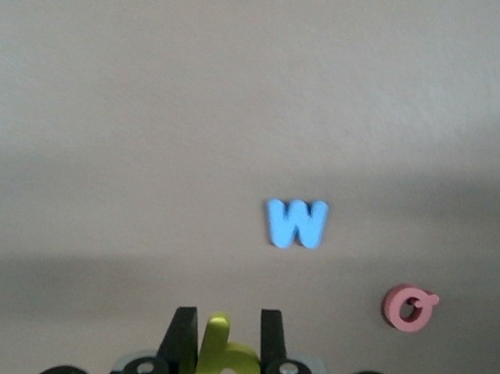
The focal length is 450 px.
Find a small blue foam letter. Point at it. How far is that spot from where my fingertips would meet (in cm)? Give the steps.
Where the fingertips would meet: at (227, 348), depth ≈ 16.4 cm
Small blue foam letter: at (292, 221), depth ≈ 29.2 cm
Forward = object depth - fingertip depth = 29.2 - 16.4 = 12.8 cm
Right of the fingertips ≈ 3.4 cm
Down from the fingertips ≈ -3.5 cm
Distance = √(forward² + right² + down²) = √(12.8² + 3.4² + (-3.5)²) = 13.7 cm
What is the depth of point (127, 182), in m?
0.279
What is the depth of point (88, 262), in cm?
27.9
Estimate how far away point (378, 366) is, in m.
0.320
